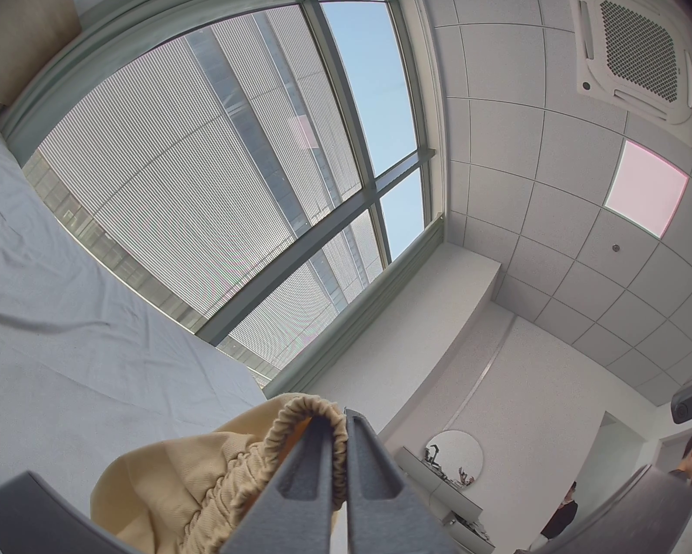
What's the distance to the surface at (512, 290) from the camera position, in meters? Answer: 2.5 meters.
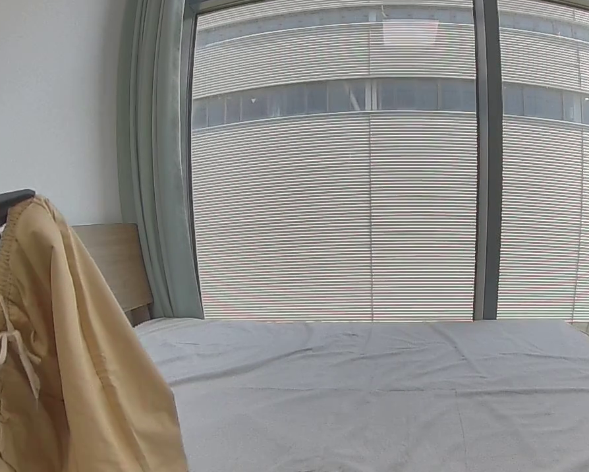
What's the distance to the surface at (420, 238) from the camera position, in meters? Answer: 1.5 meters.
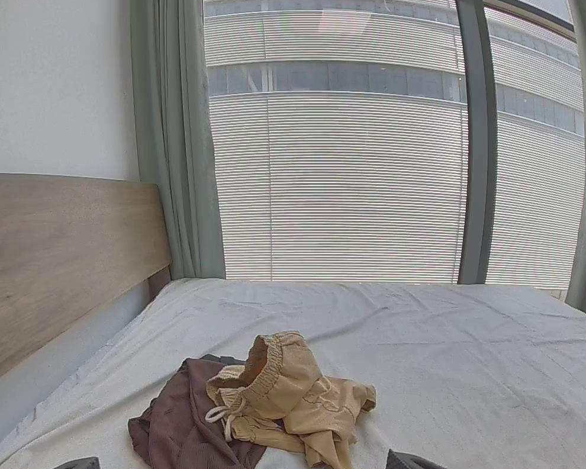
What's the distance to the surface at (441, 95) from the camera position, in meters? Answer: 1.6 meters.
